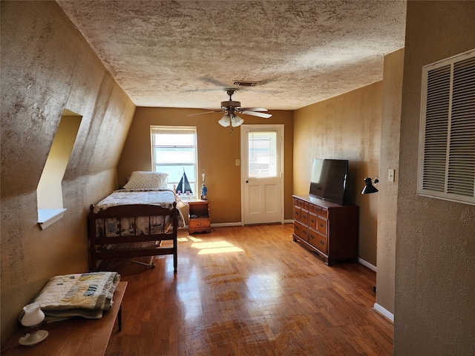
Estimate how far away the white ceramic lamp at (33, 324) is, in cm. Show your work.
Edges: (35, 302), (31, 346)
Physical size ≈ 24.6 cm
Size in pixels = sqrt((35 - 31)^2 + (346 - 302)^2) = 44 px
Focal length ≈ 290 px
Distance = focal length * physical size / size in pixels = 290 * 24.6 / 44 = 162.1 cm
